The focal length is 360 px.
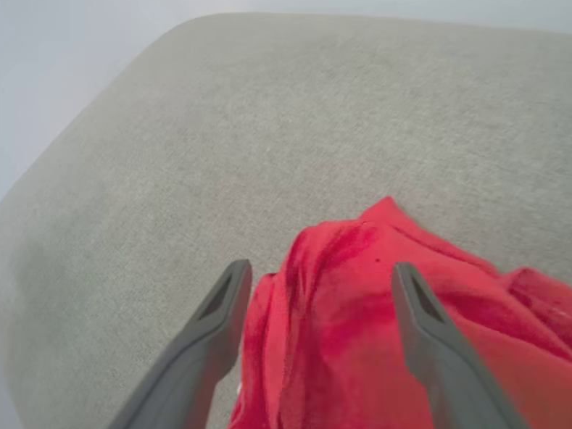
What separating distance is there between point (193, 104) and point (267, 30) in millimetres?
141

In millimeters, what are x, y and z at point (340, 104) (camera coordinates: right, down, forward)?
(45, -91, 293)

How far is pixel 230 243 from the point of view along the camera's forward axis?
0.260 m

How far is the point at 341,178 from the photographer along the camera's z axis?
0.811 ft

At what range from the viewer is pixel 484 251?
182 mm

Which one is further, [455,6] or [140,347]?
[455,6]

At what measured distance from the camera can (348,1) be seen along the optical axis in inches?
20.83

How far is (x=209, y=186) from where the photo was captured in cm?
30.2

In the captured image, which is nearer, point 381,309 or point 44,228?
point 381,309

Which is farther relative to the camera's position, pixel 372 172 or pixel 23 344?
pixel 23 344

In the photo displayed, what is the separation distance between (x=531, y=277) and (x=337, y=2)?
0.529 meters

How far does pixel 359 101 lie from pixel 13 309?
1.250ft

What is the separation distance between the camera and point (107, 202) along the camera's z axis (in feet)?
1.180

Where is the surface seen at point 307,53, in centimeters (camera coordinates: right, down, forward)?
(2.3, -16.4, 36.3)

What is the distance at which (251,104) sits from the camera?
344mm

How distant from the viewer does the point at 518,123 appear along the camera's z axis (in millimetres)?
215

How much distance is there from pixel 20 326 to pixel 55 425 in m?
0.119

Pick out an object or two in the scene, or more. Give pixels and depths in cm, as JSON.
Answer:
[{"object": "garment", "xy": [345, 333], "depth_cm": 15.2}]
